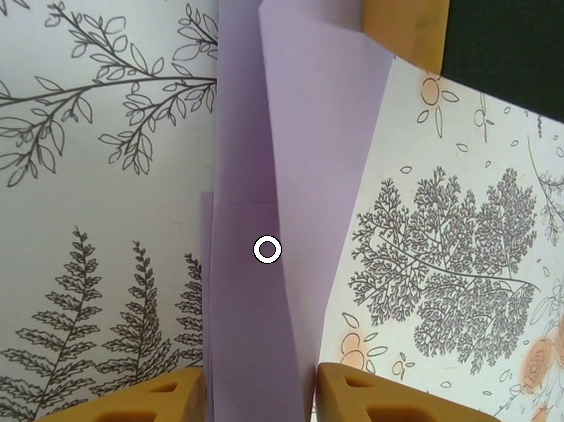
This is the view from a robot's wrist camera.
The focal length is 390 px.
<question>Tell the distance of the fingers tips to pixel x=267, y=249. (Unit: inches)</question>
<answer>1.3 in</answer>
